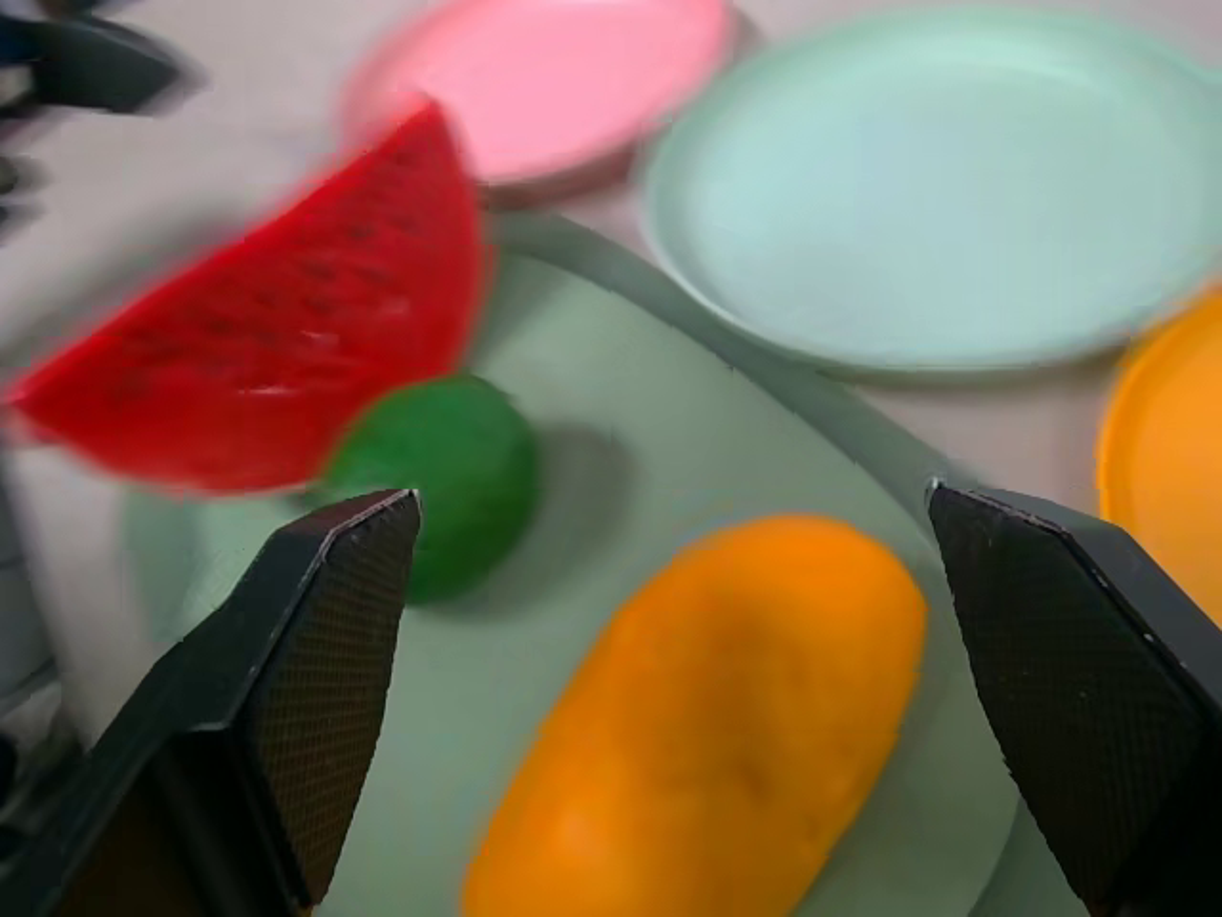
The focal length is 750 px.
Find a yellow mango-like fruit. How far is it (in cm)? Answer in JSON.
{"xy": [697, 772], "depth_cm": 13.0}
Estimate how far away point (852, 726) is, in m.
0.137
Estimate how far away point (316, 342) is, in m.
0.229
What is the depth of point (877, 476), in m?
0.206
